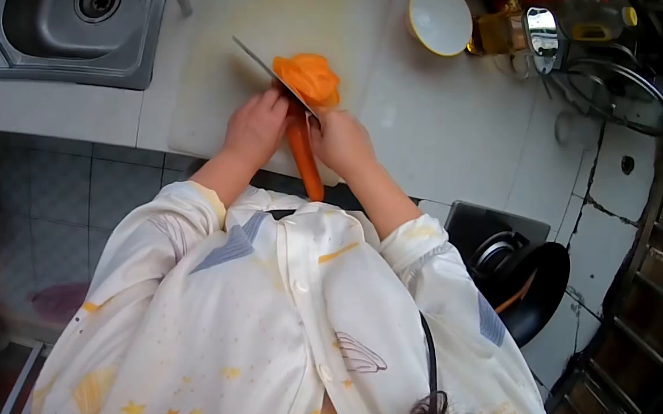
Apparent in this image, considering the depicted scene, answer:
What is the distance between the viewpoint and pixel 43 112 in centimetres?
43.1

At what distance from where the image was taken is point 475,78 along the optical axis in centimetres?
64.7

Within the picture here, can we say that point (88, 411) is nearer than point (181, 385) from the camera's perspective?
Yes

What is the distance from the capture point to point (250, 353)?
20.1 cm

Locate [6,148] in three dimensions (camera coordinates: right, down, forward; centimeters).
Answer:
(-124.3, -24.3, 92.2)

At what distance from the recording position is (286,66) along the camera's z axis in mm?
498

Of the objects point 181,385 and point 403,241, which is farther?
point 403,241

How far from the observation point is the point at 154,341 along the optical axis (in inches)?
7.35

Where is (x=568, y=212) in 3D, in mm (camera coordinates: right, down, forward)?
(695, 12, 852)

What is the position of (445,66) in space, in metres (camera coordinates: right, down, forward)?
(0.226, -0.263, 0.613)

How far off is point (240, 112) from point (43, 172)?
114.0 cm

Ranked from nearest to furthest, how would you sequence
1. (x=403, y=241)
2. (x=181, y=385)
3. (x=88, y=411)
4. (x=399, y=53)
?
(x=88, y=411) → (x=181, y=385) → (x=403, y=241) → (x=399, y=53)

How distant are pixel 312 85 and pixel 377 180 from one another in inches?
7.27

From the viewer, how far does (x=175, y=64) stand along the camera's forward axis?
0.479 meters

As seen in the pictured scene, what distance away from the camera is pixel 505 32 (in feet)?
1.704

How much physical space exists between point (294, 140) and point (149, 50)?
275 mm

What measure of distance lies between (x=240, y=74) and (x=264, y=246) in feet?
0.988

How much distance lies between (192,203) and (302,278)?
0.132m

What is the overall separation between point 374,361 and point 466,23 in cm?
56.3

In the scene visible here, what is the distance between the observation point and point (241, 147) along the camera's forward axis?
438 mm

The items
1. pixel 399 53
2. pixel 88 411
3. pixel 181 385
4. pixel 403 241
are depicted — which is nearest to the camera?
pixel 88 411

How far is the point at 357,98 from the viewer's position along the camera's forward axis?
582mm
